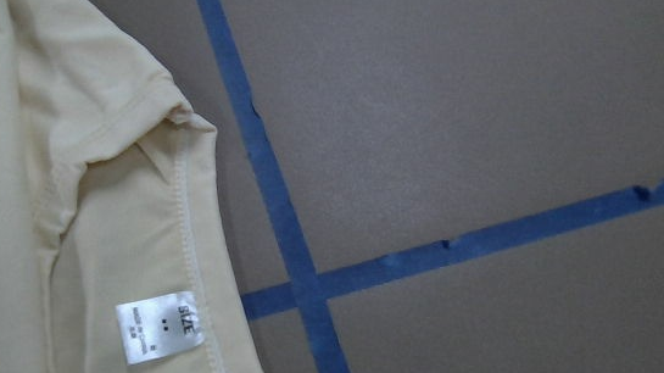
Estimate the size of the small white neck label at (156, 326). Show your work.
Real size ~ 2.6 cm
Edges: (121, 335), (197, 317)
Size in the image = sqrt((197 - 121)**2 + (335 - 317)**2) = 78 px
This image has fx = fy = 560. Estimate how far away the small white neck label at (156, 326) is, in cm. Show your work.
Distance from the camera = focal length * real size / size in the image = 560 * 2.6 / 78 = 18.7 cm
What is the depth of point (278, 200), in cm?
21.0
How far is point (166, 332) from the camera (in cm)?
18.9
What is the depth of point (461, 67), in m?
0.230
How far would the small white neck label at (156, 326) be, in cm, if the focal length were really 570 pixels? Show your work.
Distance from the camera = focal length * real size / size in the image = 570 * 2.6 / 78 = 19.0 cm
